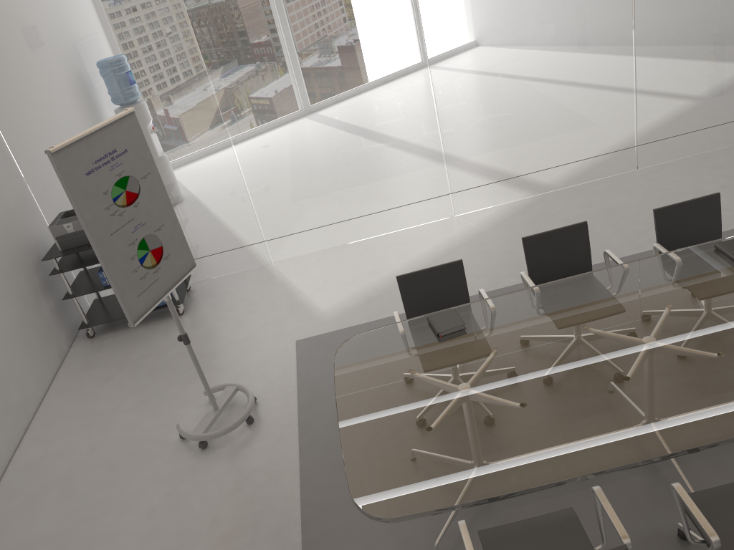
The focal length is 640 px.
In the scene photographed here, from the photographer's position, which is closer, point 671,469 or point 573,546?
point 573,546

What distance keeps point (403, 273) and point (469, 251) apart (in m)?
0.63

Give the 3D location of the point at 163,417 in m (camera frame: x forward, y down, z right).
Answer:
(4.54, 1.02, -1.45)

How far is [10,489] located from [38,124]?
120 inches

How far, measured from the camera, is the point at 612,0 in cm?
556

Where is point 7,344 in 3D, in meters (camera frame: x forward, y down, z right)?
(4.82, 0.52, -2.73)

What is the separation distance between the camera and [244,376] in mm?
4756

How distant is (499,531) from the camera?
2632 millimetres

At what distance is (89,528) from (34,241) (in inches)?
114

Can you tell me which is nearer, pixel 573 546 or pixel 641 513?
pixel 573 546

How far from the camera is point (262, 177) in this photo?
19.5 ft

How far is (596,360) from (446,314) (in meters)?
0.85

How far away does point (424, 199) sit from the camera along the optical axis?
20.4 feet

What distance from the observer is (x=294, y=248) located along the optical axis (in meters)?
6.30

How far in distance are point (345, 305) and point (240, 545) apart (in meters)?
2.31

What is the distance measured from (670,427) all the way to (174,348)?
3.98 m

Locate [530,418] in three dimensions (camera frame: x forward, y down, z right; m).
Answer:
(2.73, 0.62, 0.70)

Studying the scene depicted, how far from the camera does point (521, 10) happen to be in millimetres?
5510

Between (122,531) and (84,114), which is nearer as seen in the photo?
(122,531)

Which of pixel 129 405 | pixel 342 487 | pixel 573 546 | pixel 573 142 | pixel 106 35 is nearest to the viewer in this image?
pixel 573 546

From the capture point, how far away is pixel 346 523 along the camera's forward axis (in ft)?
11.0

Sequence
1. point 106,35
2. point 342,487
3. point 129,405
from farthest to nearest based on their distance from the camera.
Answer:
point 106,35 → point 129,405 → point 342,487

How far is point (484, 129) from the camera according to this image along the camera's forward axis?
597cm
